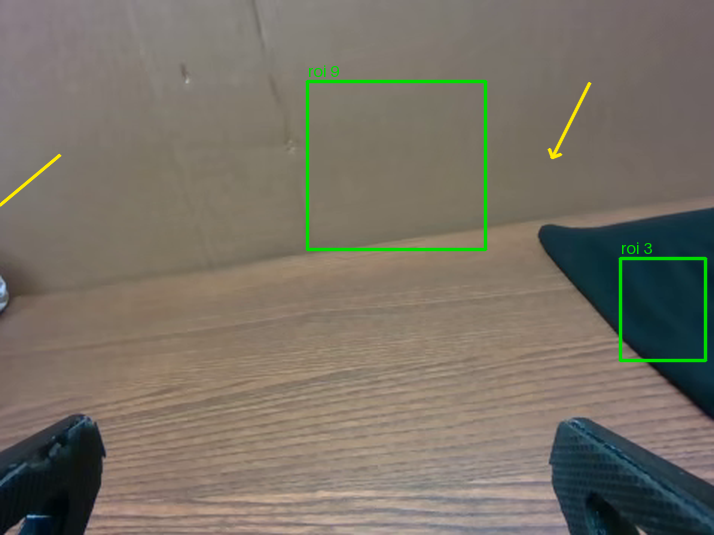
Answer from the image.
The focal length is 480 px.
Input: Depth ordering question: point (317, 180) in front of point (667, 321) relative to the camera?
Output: No.
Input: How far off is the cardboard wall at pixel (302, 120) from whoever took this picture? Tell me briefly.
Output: Looks like 58.4 cm.
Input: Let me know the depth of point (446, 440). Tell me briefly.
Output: I'd say 33.1 cm.
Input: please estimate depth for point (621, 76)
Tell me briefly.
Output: About 56.6 cm from the camera.
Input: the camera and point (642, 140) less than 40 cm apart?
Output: No.
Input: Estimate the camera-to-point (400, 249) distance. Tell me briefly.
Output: Looks like 61.7 cm.
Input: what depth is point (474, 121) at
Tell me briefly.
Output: The depth is 58.7 cm.
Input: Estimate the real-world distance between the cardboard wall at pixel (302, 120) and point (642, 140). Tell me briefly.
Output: Around 41.1 cm, point to point.
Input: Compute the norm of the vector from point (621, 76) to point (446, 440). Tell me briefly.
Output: 47.5 cm or so.
